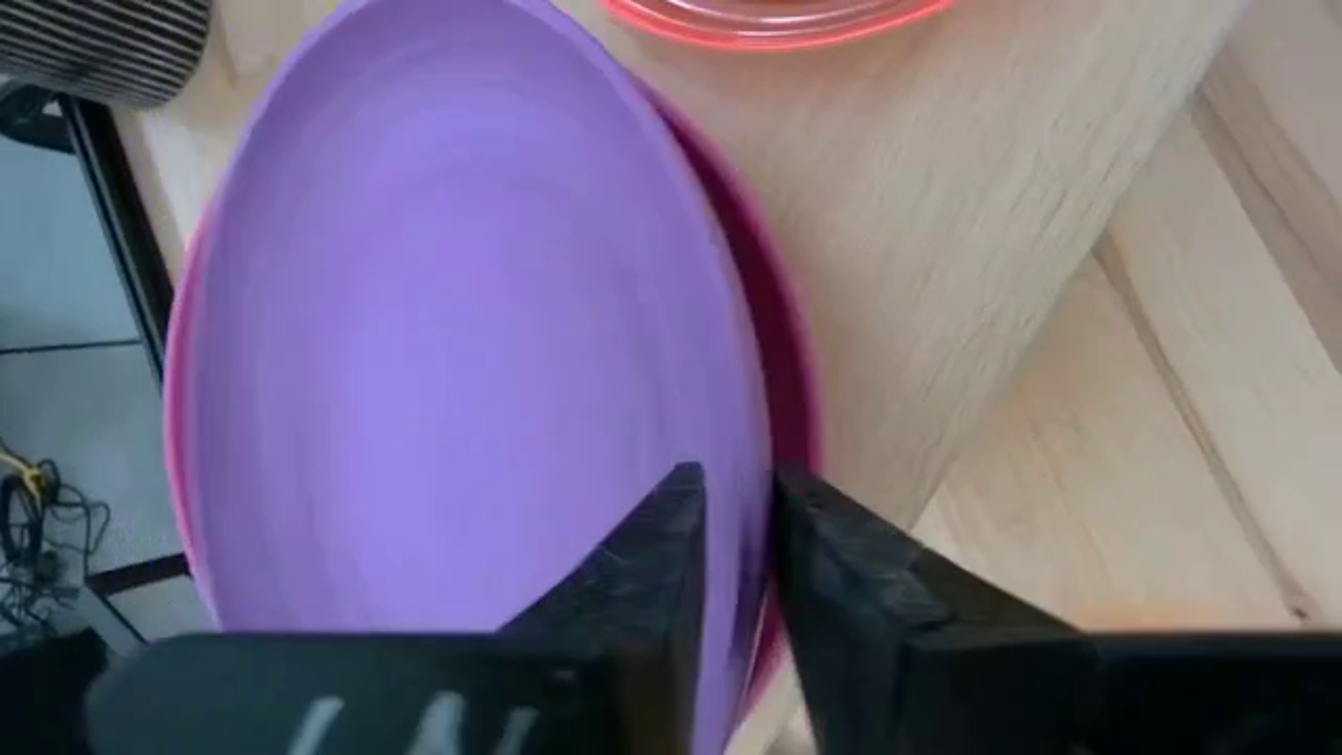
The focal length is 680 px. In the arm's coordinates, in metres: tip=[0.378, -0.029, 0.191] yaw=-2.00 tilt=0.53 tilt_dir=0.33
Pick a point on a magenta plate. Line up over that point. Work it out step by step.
Magenta plate: pixel (781, 357)
Where the gripper would land: (739, 503)
Gap right in the image ≈ -0.002 m
Gap up in the image ≈ 0.026 m
Image right, in the arm's axes = (cos(yaw), sin(yaw)) = (cos(-2.00), sin(-2.00)) = (-0.416, -0.909)
Image up, in the arm's axes = (-sin(yaw), cos(yaw)) = (0.909, -0.416)
Move = gap right × image right + gap up × image up = -0.002 × (-0.416, -0.909) + 0.026 × (0.909, -0.416) = (0.024, -0.009) m
Target = tip + move = (0.378, -0.029) + (0.024, -0.009) = (0.402, -0.038) m
Distance to move = √(0.024² + (-0.009)²) = 0.026 m
Lined up before moving (within 0.02 m)? 0.026 ≥ 0.02, so no
